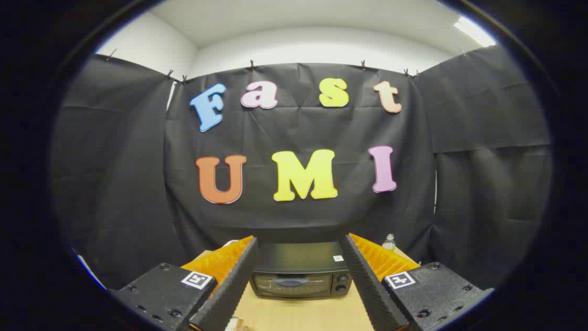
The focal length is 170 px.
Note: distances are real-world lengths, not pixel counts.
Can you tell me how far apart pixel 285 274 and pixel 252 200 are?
54.4 centimetres

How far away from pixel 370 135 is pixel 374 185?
1.151ft

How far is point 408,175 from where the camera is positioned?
2.972 feet

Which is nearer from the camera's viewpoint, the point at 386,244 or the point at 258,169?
the point at 386,244

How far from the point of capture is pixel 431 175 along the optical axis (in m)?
0.880

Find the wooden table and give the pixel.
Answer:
(298,320)

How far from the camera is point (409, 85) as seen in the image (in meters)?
0.989

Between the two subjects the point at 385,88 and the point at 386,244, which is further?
the point at 385,88

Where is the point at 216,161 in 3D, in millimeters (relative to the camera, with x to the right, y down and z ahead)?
(-455, -29, 920)

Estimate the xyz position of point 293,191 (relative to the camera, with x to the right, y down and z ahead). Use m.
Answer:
(-0.005, 0.162, 0.914)

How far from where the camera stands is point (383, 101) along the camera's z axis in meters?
0.976

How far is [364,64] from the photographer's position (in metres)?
1.035

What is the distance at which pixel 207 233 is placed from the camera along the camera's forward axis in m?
0.839

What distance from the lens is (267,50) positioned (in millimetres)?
1057

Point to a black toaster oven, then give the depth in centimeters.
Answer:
(301, 276), 40.2 centimeters

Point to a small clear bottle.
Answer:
(389, 242)

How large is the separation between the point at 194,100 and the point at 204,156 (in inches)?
19.79

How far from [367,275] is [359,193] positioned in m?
0.892

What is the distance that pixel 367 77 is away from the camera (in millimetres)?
1034
